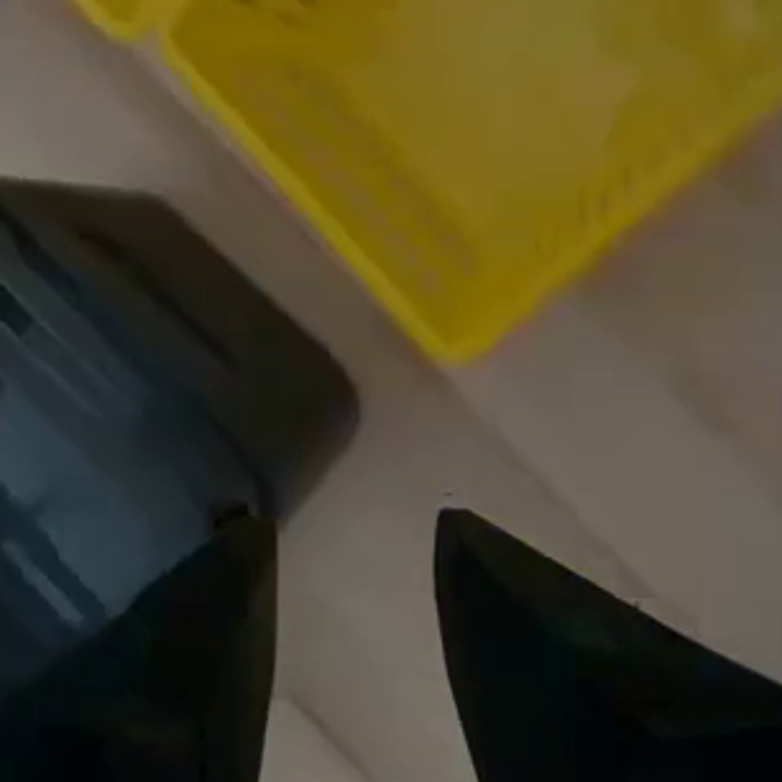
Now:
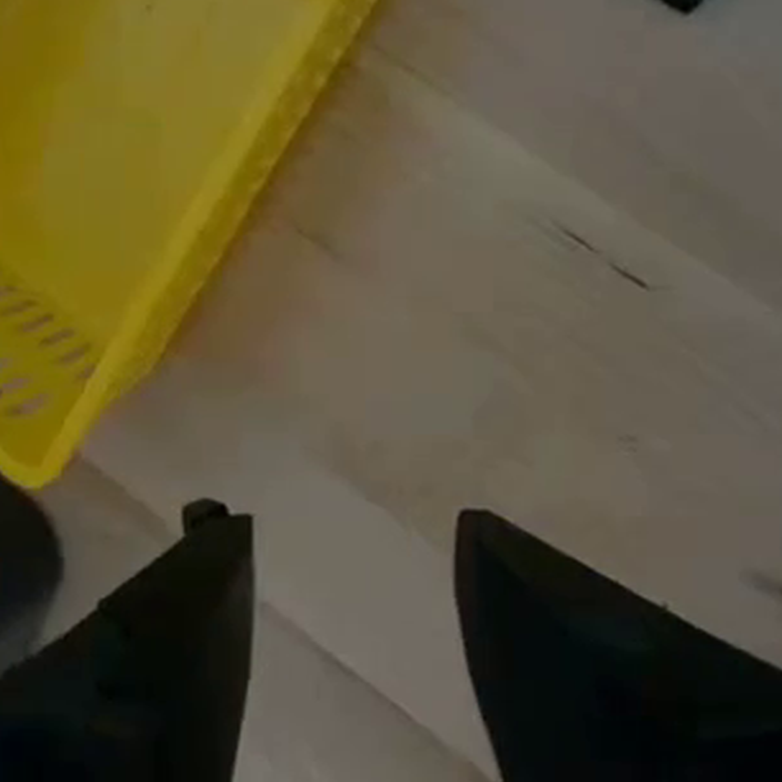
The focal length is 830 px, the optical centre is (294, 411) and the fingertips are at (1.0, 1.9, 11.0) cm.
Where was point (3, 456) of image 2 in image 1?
[422, 325]
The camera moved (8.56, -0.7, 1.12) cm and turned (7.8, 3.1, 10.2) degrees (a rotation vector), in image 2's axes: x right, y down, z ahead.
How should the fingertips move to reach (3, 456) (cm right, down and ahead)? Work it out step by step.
Match in image 1: (422, 325)
Lens distortion: small
With the camera's turn undone = (422, 325) rotated by (-7.8, -3.1, -10.2) degrees = (369, 421)
Parallax in x = 369 - 3 = 366 px
Pixels from centre = 369 - 294 = 75 px
Depth = (focal length * move right - pixels from centre * move ahead) / parallax = (830 * 8.56 - 75 * 1.12) / 366 = (7104.8 - 84) / 366 = 7020.8 / 366 = 19.2 cm
Right of the camera = (x - centre x) * depth / focal length = (3 - 294) * 19.2 / 830 = -6.7 cm
Down from the camera = (y - centre y) * depth / focal length = (456 - 411) * 19.2 / 830 = 1.0 cm
Offset = (right, down, depth) - fingertips = (-6.7, 1.0, 19.2) - (1.0, 1.9, 11.0) = (-7.7, -0.9, 8.2) cm
Between the fingers? no
